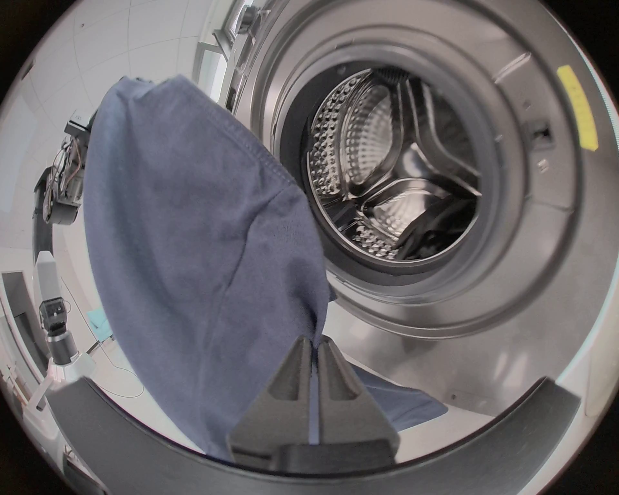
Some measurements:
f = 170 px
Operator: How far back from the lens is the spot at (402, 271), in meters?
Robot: Around 0.244m
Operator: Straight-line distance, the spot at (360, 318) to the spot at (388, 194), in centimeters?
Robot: Around 34.9cm
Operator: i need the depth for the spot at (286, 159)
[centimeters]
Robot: Around 27.0cm
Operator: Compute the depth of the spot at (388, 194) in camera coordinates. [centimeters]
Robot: Around 44.3cm
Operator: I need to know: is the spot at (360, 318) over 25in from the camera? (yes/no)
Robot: No
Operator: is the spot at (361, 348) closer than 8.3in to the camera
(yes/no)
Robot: No
